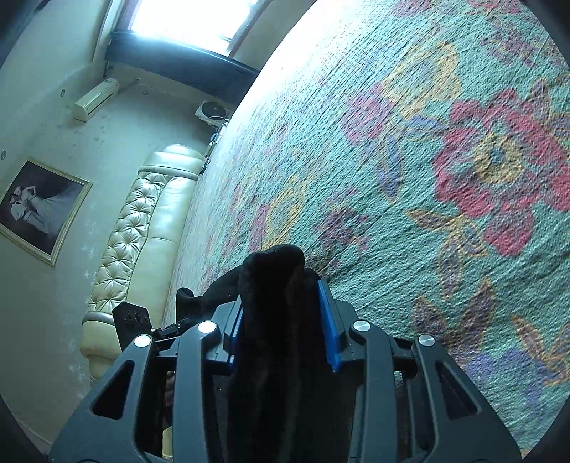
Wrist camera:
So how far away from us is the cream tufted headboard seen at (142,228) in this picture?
138.3 cm
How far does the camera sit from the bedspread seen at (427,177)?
9.1 cm
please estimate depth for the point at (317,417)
8.0 cm
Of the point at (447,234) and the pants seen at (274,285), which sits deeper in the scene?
the pants seen at (274,285)
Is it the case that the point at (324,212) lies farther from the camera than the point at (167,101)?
no
